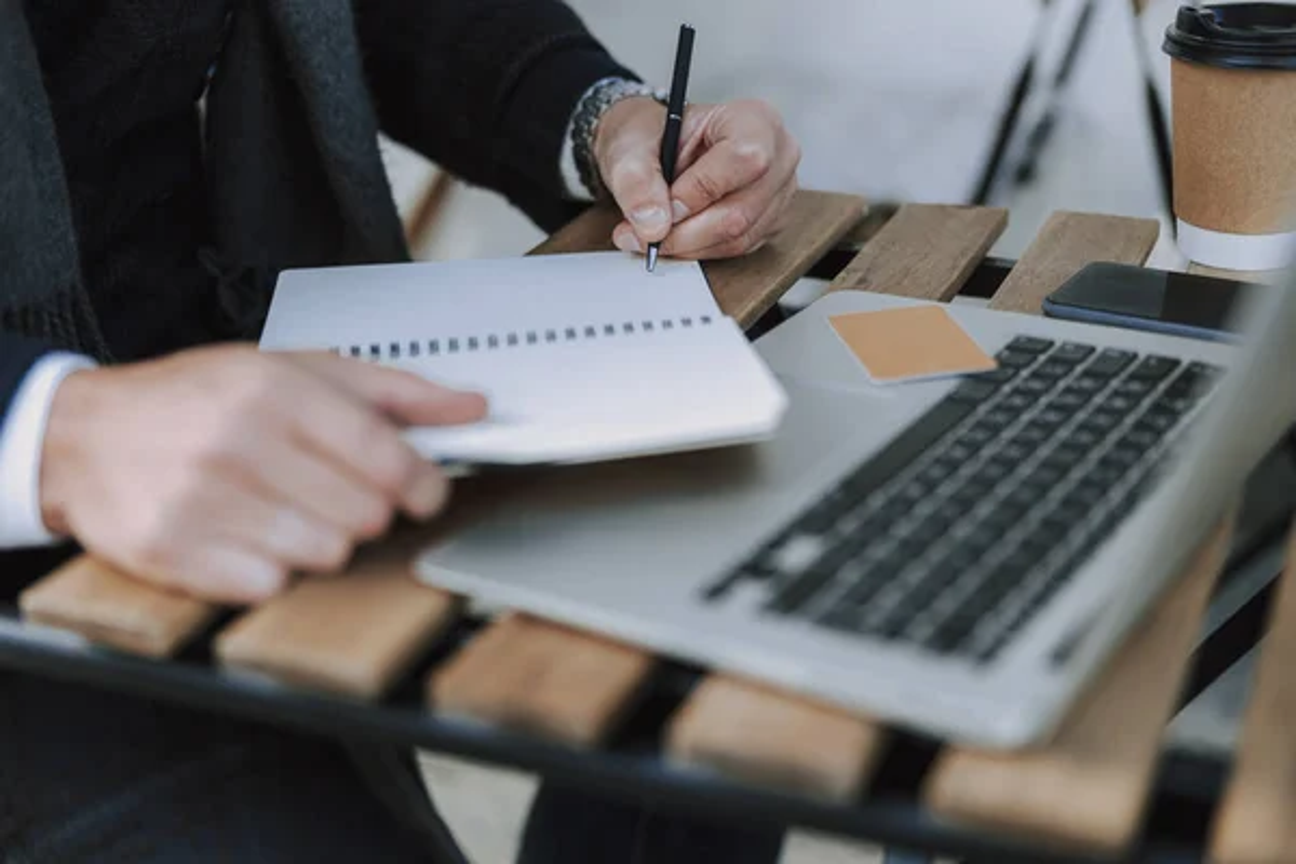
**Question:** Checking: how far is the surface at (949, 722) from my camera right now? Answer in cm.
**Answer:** about 73.2 cm

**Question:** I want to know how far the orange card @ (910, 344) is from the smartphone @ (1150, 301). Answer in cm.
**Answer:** about 13.5 cm

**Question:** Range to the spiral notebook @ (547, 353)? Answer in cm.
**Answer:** about 93.4 cm

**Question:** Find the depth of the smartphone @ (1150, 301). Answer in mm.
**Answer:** about 1030 mm

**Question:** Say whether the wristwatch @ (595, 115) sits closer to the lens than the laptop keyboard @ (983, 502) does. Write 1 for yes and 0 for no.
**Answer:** 0

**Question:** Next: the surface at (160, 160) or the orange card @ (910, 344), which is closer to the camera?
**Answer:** the orange card @ (910, 344)

